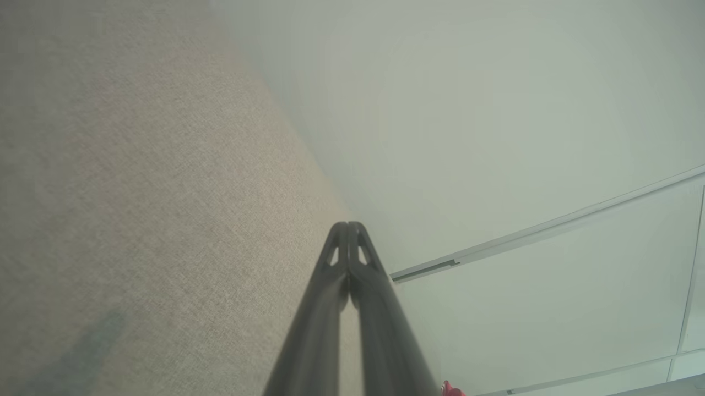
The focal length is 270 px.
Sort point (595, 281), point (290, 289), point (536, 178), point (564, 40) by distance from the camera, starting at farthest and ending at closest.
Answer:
point (595, 281)
point (536, 178)
point (564, 40)
point (290, 289)

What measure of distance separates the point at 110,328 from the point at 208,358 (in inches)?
2.26

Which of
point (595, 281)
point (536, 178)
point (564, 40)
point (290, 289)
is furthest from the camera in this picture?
point (595, 281)

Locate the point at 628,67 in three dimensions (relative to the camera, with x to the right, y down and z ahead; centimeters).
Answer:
(66.1, -33.9, 60.5)

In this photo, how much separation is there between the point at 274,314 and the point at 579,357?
159.3cm

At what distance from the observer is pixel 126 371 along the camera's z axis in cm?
12.4

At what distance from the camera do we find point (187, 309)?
0.161 meters

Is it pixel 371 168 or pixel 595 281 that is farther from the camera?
pixel 595 281

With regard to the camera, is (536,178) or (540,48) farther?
(536,178)

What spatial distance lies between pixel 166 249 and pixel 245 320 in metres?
0.074

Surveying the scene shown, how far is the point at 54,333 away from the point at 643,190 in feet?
3.930

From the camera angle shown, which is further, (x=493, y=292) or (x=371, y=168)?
(x=493, y=292)

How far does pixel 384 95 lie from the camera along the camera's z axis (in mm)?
708

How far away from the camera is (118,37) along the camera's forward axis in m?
0.192

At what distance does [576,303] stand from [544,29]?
1.002 metres

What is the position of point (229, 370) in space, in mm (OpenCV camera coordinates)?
(-79, 104, 170)

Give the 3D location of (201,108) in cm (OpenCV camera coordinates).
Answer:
(-13.7, -9.2, 24.3)

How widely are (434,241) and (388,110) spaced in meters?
0.465

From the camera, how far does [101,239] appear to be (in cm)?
13.5

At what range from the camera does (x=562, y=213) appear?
85.3 cm

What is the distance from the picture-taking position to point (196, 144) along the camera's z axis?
0.720ft

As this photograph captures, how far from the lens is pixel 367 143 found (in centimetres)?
77.2

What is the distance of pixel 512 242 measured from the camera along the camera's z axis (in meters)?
0.918
